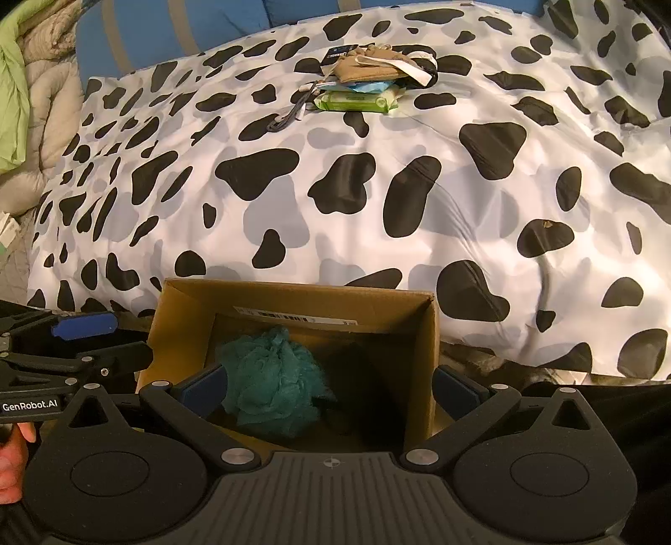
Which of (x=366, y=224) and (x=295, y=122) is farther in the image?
(x=295, y=122)

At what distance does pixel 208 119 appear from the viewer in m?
0.431

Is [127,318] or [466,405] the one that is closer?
[466,405]

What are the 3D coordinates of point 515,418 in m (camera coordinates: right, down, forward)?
(0.053, 0.036, 0.073)

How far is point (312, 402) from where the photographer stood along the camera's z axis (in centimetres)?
31.7

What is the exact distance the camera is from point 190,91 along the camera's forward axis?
0.480 metres

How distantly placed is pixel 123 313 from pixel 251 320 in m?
0.292

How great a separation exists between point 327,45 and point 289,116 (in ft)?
0.866

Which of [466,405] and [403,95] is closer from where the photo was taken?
[466,405]

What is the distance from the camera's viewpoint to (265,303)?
288 mm

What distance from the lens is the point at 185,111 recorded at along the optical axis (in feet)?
1.448

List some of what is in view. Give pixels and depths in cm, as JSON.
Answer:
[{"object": "pack", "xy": [357, 100], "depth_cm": 32.2}, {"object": "black foam sponge", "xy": [365, 390], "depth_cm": 31.2}, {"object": "pouch", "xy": [369, 67], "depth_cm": 29.5}]

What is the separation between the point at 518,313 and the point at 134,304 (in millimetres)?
510

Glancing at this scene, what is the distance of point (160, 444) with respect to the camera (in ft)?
0.182

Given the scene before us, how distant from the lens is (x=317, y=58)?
432mm

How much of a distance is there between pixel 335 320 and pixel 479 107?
0.283m

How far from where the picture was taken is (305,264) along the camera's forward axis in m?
0.302

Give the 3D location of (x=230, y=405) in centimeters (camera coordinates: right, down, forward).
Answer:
(-10.8, 12.2, 31.1)
